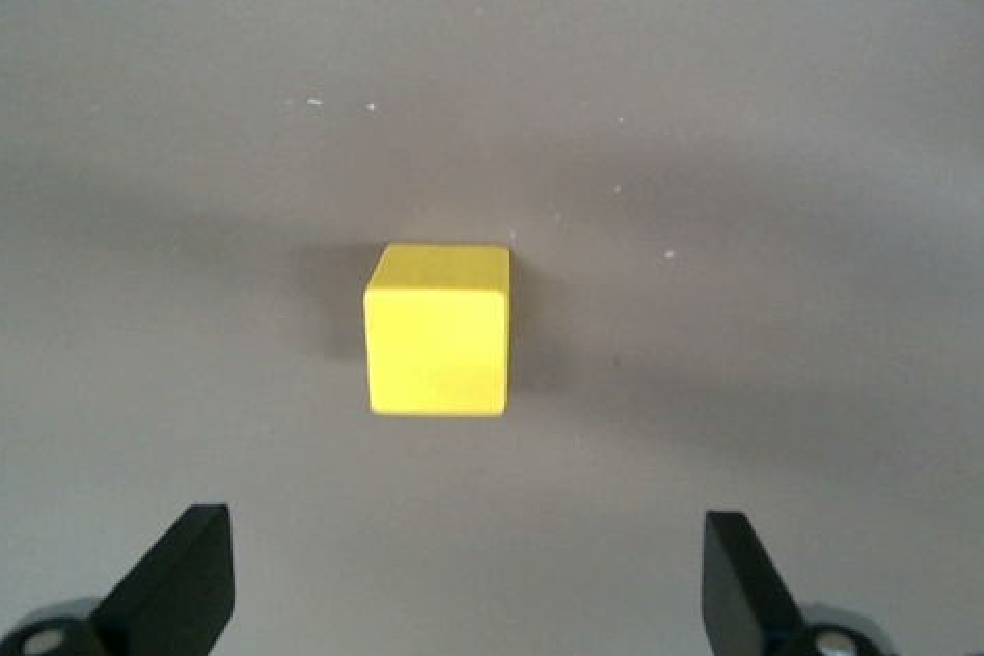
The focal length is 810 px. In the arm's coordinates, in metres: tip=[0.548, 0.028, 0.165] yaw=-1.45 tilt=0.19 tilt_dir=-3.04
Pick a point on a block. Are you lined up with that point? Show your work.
Block: at (439, 331)
Where the gripper would land: (494, 302)
Error right in the image ≈ -0.020 m
Error up in the image ≈ -0.011 m
Image right, in the arm's axes = (cos(yaw), sin(yaw)) = (cos(-1.45), sin(-1.45)) = (0.121, -0.993)
Image up, in the arm's axes = (-sin(yaw), cos(yaw)) = (0.993, 0.121)
Move = error right × image right + error up × image up = -0.020 × (0.121, -0.993) + (-0.011) × (0.993, 0.121) = (-0.013, 0.019) m
Target = tip + move = (0.548, 0.028) + (-0.013, 0.019) = (0.535, 0.047) m
Length of the move = √((-0.013)² + 0.019²) = 0.023 m
Lined up (within 0.02 m)? 0.023 ≥ 0.02, so no
